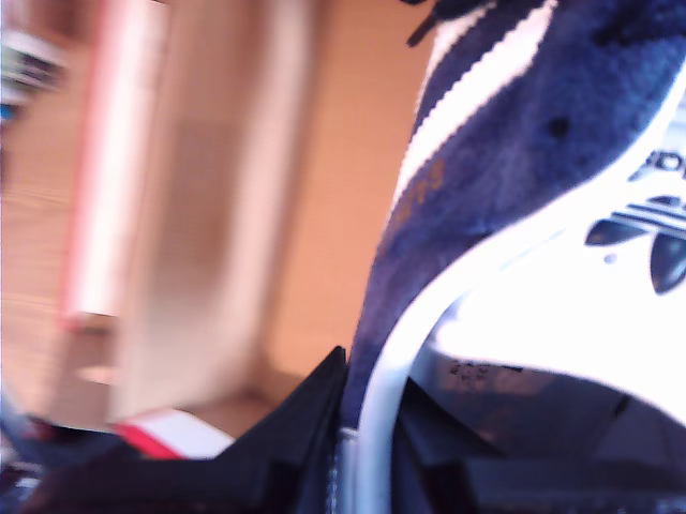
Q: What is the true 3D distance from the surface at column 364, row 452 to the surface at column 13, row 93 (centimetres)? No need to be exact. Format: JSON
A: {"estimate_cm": 64}
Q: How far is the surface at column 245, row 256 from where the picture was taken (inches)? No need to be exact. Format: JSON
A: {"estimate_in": 15}
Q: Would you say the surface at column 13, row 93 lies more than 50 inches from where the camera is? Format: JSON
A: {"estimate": false}
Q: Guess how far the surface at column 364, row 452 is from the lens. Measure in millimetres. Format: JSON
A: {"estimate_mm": 90}
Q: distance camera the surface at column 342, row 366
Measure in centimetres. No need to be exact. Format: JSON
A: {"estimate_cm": 12}
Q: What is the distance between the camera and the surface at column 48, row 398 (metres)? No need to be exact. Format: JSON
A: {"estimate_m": 0.34}
